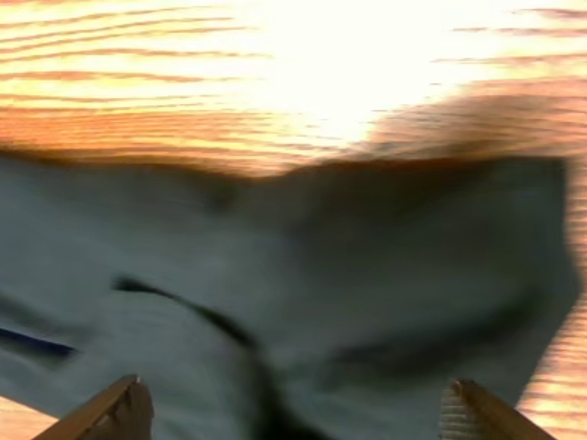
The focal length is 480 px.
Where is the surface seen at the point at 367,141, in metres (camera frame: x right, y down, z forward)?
(0.028, -0.029, 0.182)

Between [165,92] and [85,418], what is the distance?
0.152 metres

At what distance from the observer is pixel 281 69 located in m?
0.182

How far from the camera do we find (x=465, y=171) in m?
0.175

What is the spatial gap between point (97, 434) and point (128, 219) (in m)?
0.162

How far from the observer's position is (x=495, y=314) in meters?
0.190

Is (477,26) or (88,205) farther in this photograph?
(88,205)

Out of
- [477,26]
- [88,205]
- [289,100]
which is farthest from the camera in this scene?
[88,205]

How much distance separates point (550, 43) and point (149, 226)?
0.569ft

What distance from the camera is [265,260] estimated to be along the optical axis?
0.687ft

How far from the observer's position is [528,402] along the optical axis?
0.658ft

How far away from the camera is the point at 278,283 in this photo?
21.0 centimetres

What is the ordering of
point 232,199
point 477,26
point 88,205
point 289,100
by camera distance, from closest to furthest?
point 477,26 < point 289,100 < point 232,199 < point 88,205

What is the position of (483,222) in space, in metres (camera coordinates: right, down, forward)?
(0.071, 0.001, 0.179)

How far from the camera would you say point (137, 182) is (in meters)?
0.216

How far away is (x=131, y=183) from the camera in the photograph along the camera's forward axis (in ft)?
0.713

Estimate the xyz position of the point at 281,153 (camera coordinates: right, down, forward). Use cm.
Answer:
(-0.5, -2.6, 19.4)

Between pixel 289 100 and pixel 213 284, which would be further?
pixel 213 284

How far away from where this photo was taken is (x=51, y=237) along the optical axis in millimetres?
241

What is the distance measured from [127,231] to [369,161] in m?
0.117

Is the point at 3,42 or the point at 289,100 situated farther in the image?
the point at 3,42

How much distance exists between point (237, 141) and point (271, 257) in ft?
0.168

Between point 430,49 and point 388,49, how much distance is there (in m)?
0.014
